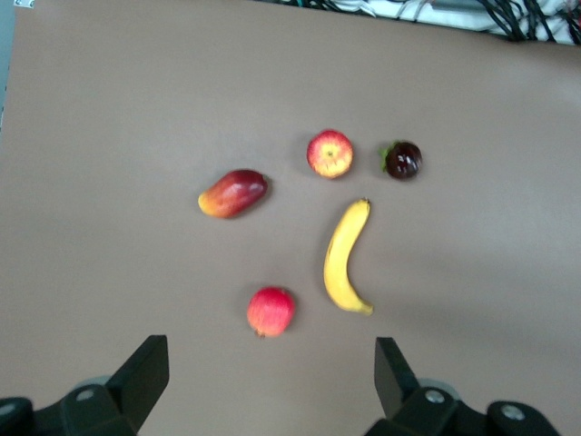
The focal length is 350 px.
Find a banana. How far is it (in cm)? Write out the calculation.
Pixel: (341, 292)
Edges: (346, 209), (348, 309)
Apparent size = sqrt((348 - 346)^2 + (309 - 209)^2) = 100 px
Real size ≈ 16.6 cm
Depth = focal length * real size / apparent size = 350 * 16.6 / 100 = 58.1 cm
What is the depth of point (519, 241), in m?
0.57
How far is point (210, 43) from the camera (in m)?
0.62
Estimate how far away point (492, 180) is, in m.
0.57
